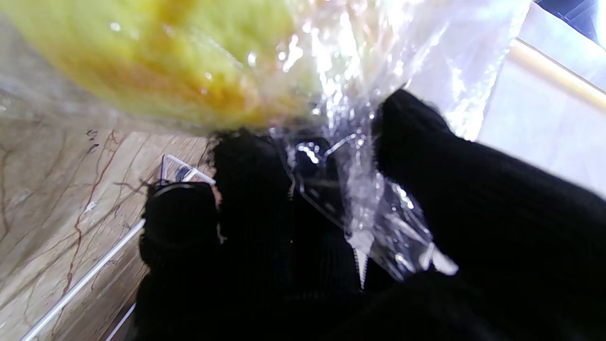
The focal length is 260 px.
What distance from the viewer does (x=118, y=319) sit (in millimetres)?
373

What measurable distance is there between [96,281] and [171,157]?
0.470ft

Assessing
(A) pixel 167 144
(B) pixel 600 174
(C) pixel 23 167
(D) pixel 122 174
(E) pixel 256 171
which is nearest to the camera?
(E) pixel 256 171

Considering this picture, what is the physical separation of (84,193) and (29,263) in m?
0.049

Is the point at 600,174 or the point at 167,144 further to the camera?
the point at 600,174

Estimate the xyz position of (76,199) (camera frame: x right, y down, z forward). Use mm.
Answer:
(-142, 19, 161)

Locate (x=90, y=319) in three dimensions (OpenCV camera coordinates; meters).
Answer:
(-0.242, 0.170, 0.290)

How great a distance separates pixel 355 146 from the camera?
0.094m

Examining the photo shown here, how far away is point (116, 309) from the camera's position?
1.178 feet

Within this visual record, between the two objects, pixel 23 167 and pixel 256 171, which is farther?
pixel 23 167

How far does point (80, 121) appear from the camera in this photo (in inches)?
5.12

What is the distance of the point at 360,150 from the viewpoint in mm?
94

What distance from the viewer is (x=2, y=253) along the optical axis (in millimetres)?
130

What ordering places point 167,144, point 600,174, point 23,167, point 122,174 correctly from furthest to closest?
point 600,174, point 167,144, point 122,174, point 23,167

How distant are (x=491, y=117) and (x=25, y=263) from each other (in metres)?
0.864

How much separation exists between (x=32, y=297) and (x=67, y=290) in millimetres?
43

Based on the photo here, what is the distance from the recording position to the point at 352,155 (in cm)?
9.3

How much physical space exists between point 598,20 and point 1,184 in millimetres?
4251

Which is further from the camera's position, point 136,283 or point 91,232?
point 136,283

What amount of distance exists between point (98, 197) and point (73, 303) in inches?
5.20

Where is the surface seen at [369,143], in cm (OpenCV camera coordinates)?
(2.4, -1.0, 9.3)

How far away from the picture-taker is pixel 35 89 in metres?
0.100

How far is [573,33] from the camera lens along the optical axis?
83.2 centimetres
